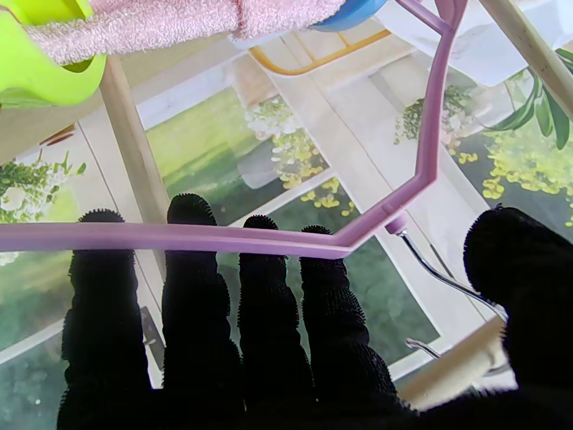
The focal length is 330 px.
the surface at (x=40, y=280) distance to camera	39.7 cm
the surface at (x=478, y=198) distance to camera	36.8 cm
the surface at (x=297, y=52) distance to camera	44.3 cm
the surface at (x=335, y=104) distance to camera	41.5 cm
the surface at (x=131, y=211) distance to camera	41.9 cm
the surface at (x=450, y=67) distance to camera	41.7 cm
